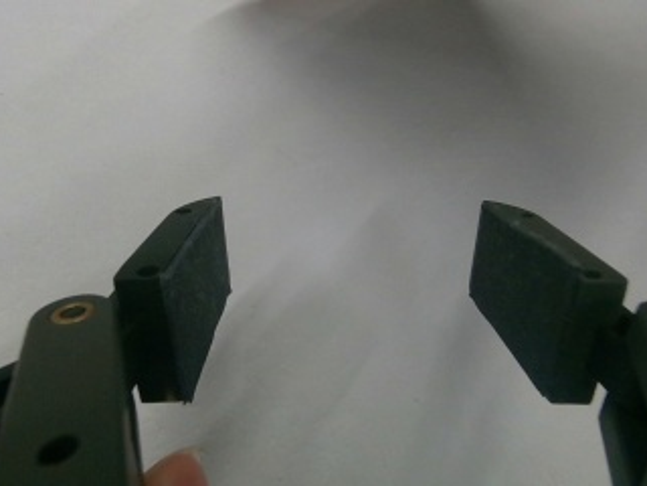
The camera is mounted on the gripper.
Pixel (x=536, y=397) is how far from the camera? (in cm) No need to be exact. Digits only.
12
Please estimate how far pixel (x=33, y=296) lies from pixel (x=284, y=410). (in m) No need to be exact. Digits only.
0.08
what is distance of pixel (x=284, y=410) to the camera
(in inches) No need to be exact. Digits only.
5
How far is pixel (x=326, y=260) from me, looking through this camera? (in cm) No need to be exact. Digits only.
14
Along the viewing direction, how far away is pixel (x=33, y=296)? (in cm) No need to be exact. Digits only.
12
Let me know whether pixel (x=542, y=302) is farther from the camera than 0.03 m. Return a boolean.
true
